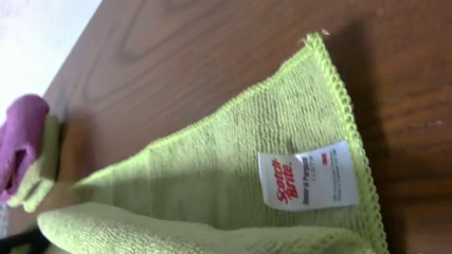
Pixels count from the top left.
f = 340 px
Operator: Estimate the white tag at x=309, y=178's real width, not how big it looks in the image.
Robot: The width of the white tag at x=309, y=178 is 2.1 cm.
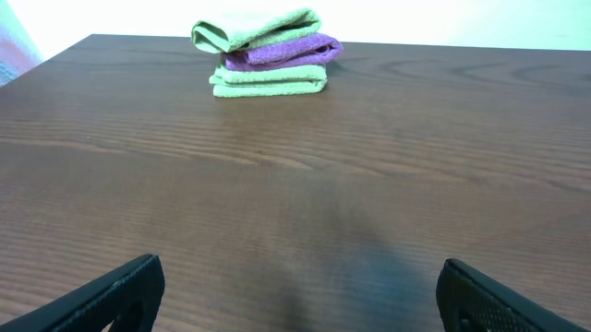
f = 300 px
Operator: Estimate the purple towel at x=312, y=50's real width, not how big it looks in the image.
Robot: The width of the purple towel at x=312, y=50 is 3.2 cm.
